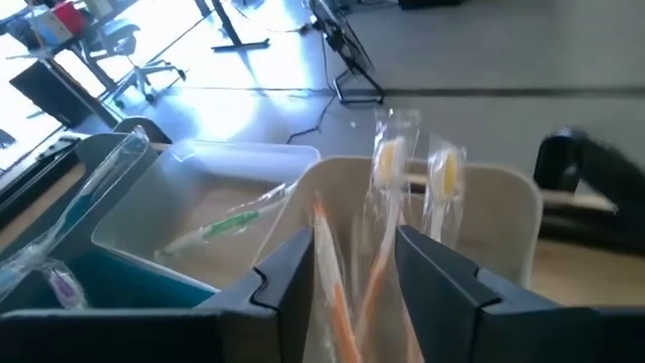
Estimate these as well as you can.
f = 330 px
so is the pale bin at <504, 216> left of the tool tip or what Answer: No.
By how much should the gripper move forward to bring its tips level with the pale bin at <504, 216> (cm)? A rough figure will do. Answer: 7 centimetres.
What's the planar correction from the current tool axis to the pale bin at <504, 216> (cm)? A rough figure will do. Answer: 9 centimetres to the right, 3 centimetres down.
